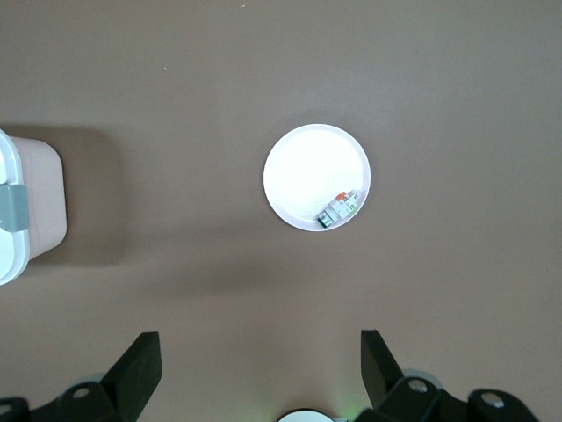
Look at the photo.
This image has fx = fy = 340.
Input: teleop here, will the white plate fit between the pads at 9 cm open? (yes/no)
Output: No.
Input: From where this photo was taken, how far away is the white plate?
Output: 59.8 cm.
